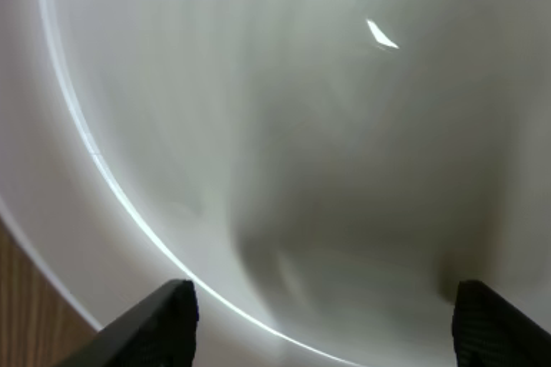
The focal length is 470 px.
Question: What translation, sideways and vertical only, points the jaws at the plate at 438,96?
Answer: 2.4 centimetres right, then 4.1 centimetres up

